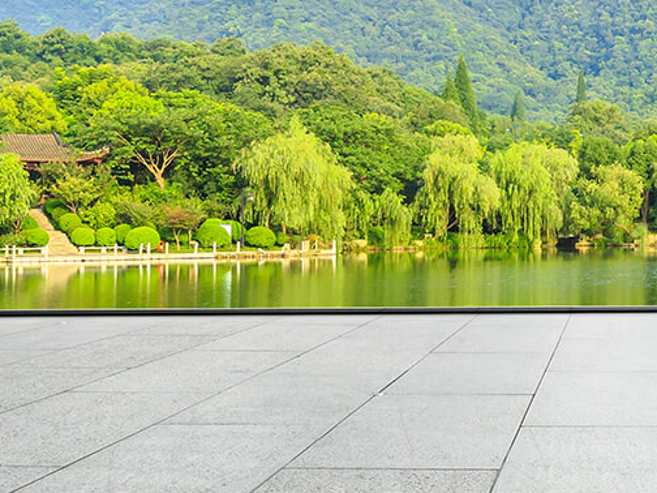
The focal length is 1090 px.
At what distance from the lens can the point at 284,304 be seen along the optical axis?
22.9 meters

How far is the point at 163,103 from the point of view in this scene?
198 feet

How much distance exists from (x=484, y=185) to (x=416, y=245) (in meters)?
3.95

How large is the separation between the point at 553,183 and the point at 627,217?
13.2 feet

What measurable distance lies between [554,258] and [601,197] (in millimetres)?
8531

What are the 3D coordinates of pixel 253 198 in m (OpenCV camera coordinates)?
(-2.68, -1.97, 47.66)

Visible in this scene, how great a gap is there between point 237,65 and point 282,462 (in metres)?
74.7

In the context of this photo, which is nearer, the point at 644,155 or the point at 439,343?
the point at 439,343

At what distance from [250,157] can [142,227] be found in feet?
17.7

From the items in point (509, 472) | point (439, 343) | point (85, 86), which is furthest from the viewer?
point (85, 86)

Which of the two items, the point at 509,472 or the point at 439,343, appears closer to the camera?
the point at 509,472

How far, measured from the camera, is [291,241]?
48146 mm

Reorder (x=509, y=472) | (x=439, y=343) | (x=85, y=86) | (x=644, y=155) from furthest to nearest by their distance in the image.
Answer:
(x=85, y=86) → (x=644, y=155) → (x=439, y=343) → (x=509, y=472)

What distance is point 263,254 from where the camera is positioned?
47.4m

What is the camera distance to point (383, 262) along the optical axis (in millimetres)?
42040

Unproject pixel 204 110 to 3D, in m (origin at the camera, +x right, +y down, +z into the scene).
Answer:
(-5.21, -6.30, 53.74)

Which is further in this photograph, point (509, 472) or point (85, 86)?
point (85, 86)

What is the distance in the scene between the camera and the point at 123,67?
85.8 metres

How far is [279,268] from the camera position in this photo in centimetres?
4118

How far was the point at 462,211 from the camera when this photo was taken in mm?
48162

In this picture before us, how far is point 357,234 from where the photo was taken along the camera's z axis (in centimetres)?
4782

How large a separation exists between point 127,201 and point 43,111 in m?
21.1

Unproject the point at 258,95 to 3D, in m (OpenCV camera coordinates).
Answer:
(-3.87, -9.80, 74.63)
